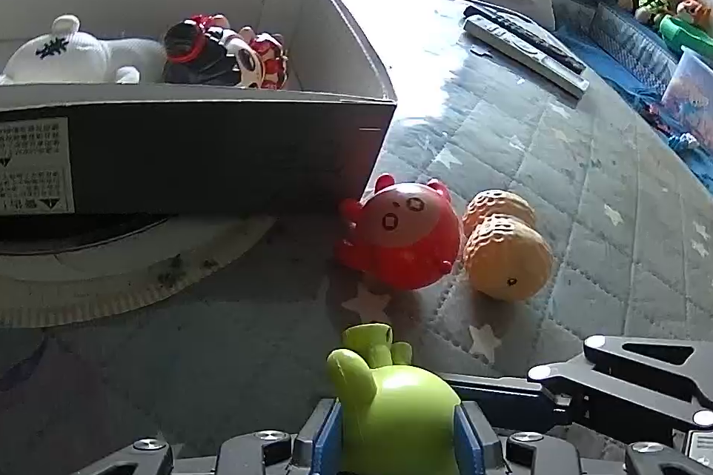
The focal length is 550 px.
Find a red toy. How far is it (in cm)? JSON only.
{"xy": [406, 238], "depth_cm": 23.9}
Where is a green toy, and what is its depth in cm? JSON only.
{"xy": [399, 431], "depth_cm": 15.9}
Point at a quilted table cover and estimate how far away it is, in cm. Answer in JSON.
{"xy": [617, 220], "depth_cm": 41.3}
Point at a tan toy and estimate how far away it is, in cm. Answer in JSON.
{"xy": [506, 246], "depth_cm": 26.6}
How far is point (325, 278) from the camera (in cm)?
26.5
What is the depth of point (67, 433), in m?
0.168
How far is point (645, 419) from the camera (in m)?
0.156
